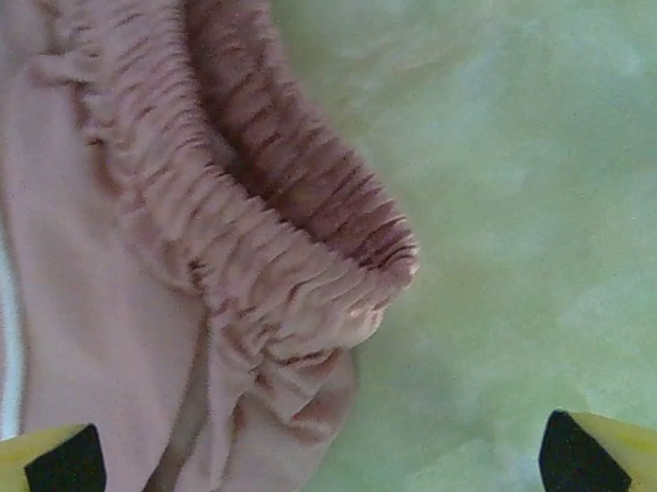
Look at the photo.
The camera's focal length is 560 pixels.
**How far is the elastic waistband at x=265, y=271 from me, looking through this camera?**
113 millimeters

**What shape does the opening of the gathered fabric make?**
It makes a long, narrow, curved loop.

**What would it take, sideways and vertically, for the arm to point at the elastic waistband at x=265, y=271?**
left by 11 millimeters; up by 16 millimeters

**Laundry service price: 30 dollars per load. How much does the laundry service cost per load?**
The laundry service costs 30 dollars per load.

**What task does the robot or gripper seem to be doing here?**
Handling a piece of clothing

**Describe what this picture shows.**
A pinkish garment with a gathered elastic band and a white stripe lies on a mottled pale green surface, with dark and yellow gripper tips at the bottom corners.

